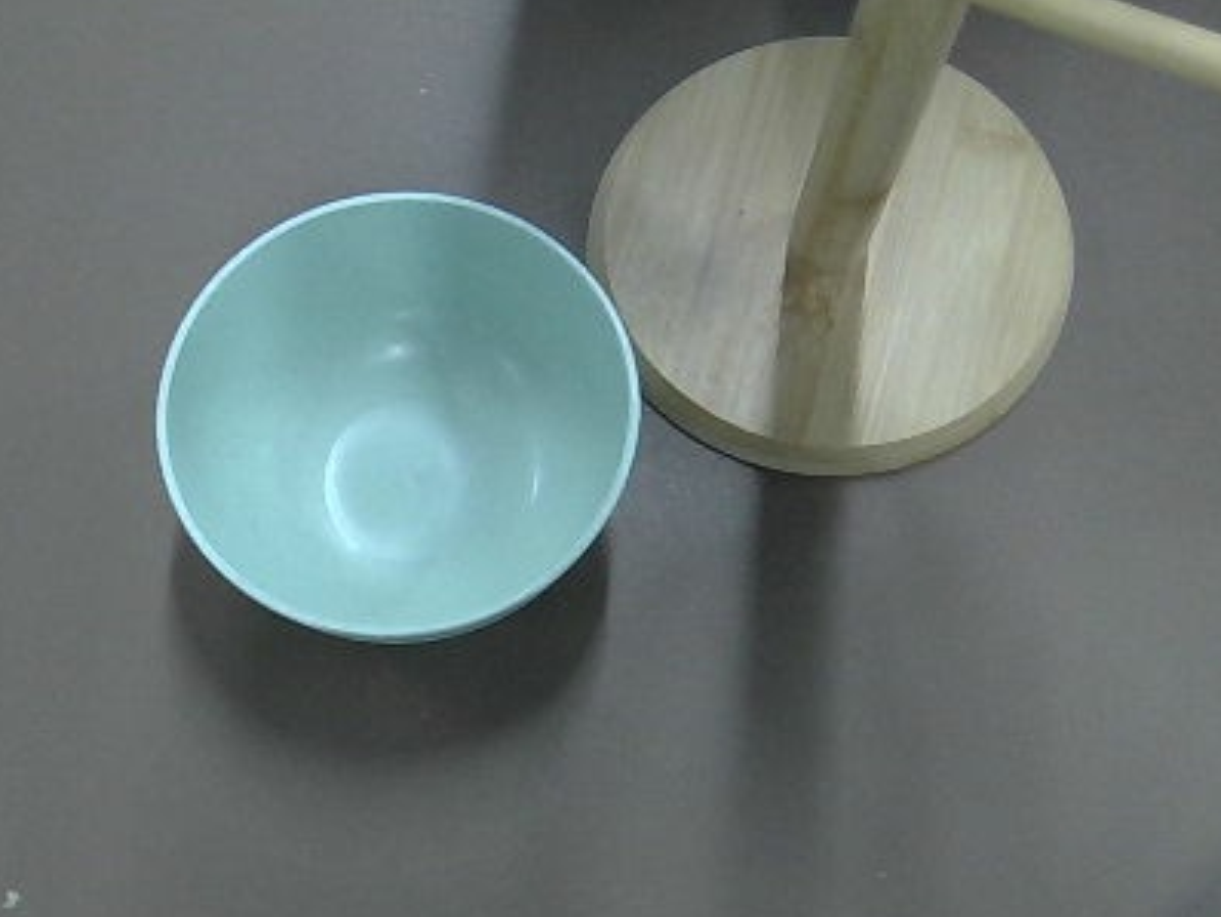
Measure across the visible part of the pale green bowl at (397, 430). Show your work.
Physical size ≈ 13.2 cm
Edge pixels: (157, 417), (639, 417)
Size in the image = 639 - 157 = 482 px
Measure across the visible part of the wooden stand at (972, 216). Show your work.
Physical size ≈ 12.1 cm
Edge pixels: (806, 42), (1064, 313)
Size in the image = √((1064 - 806)² + (313 - 42)²) = 374 px
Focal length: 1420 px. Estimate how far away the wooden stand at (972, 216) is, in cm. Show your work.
Distance from the camera = focal length · physical size / size in the image = 1420 · 12.1 / 374 = 45.9 cm
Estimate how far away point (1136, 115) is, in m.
0.460
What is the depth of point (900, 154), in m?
0.380
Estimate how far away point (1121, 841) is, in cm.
40.2
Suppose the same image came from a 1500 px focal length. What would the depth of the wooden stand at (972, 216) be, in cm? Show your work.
Distance from the camera = focal length · physical size / size in the image = 1500 · 12.1 / 374 = 48.5 cm
